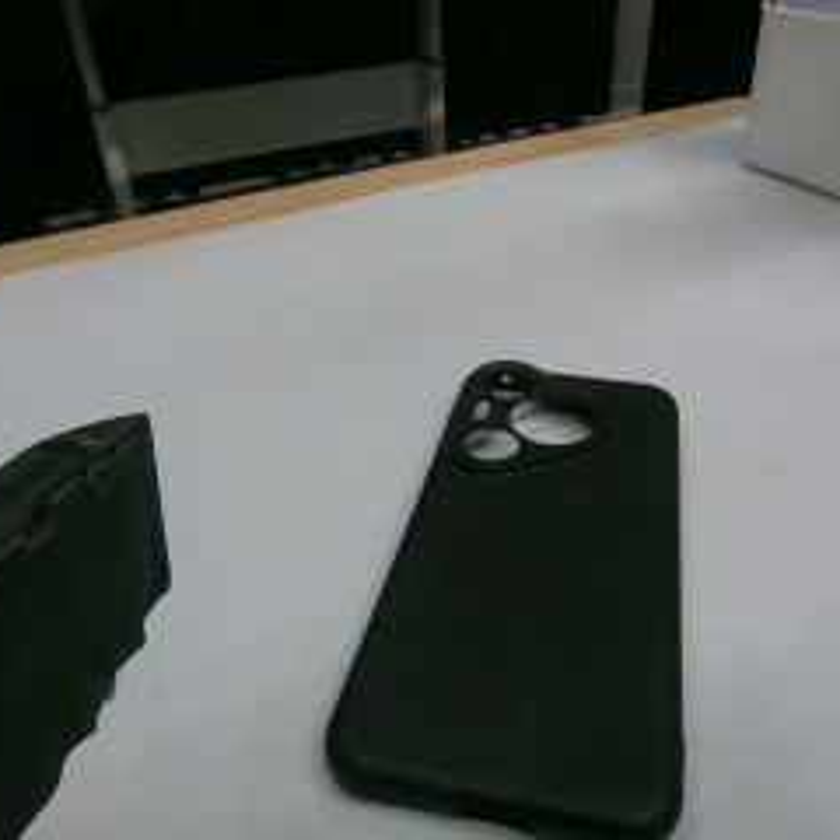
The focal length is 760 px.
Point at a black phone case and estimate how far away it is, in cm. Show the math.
Pixel: (519, 593)
Edge pixels: (391, 573), (680, 626)
Size in the image = √((680 - 391)² + (626 - 573)²) = 294 px
Real size ≈ 7.5 cm
Depth = focal length · real size / size in the image = 760 · 7.5 / 294 = 19.4 cm
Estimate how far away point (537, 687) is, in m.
0.175
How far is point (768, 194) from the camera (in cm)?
45.9
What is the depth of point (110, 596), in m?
0.078
